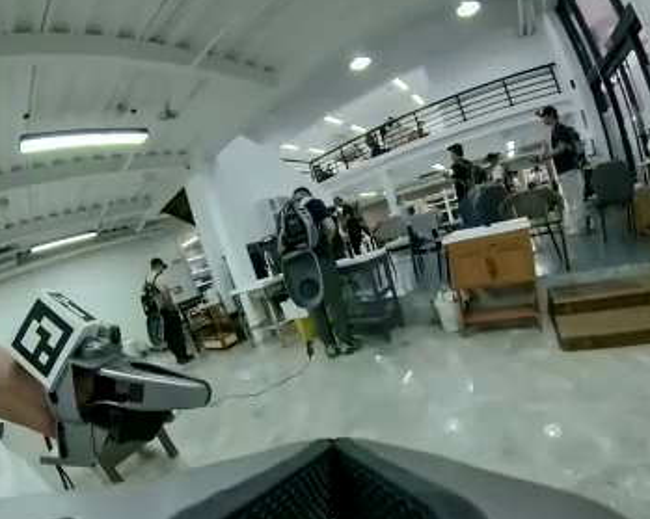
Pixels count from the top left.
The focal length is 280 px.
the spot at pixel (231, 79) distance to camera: 2.25m
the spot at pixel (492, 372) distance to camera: 1.38m
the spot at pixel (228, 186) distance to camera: 3.75m
